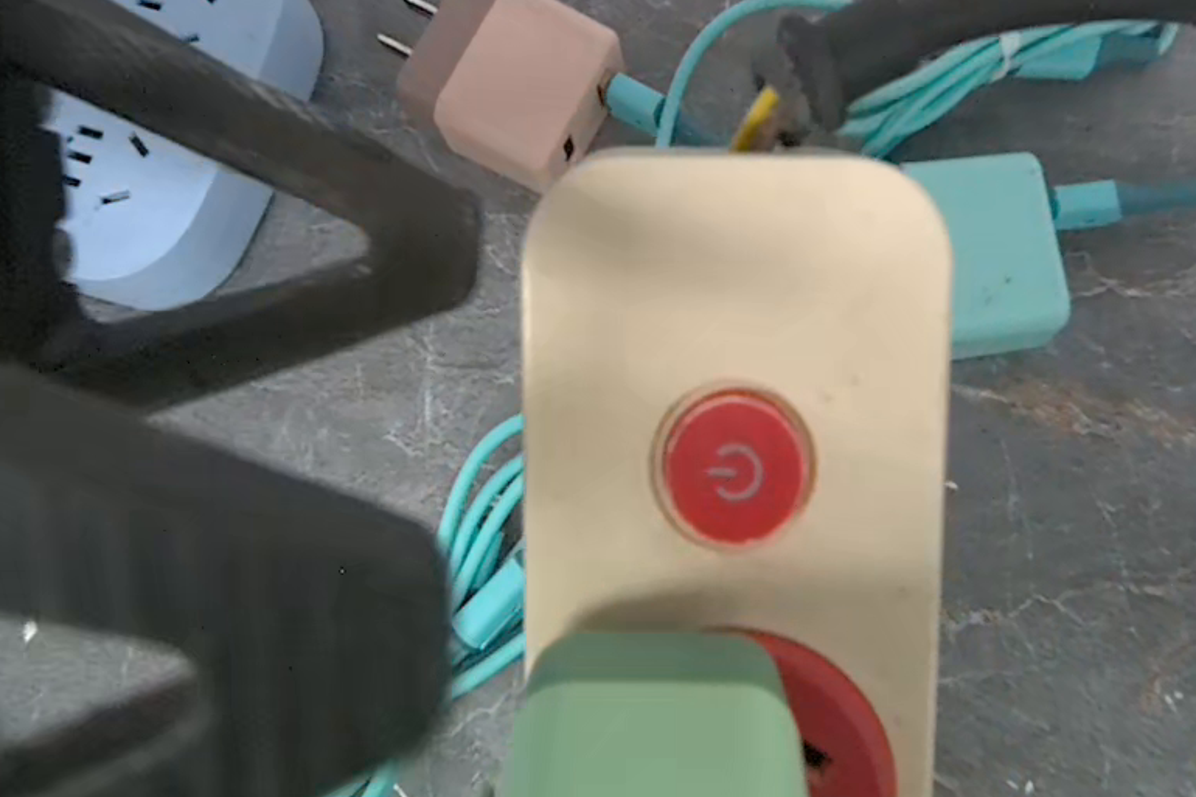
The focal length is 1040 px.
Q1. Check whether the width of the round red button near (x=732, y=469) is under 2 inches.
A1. yes

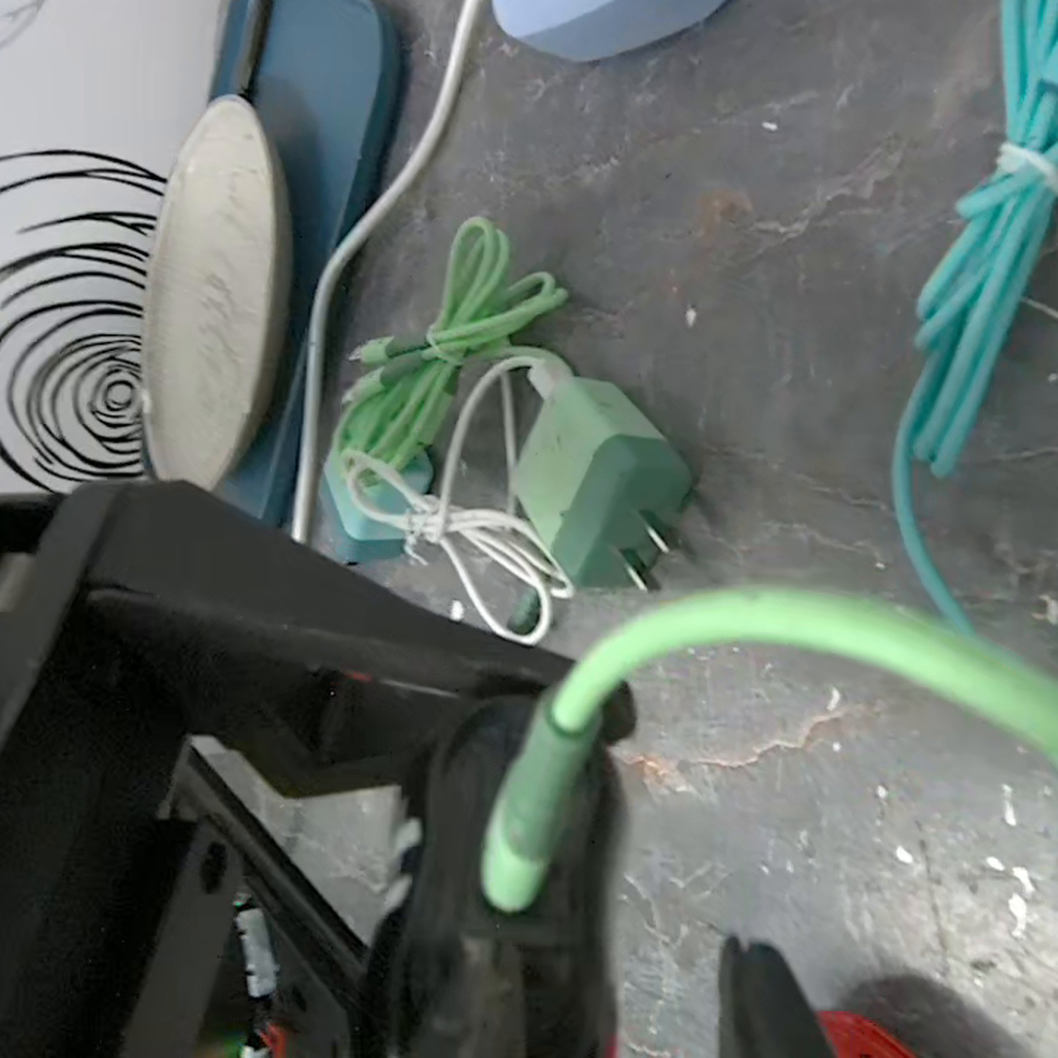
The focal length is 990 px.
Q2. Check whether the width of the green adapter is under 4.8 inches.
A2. yes

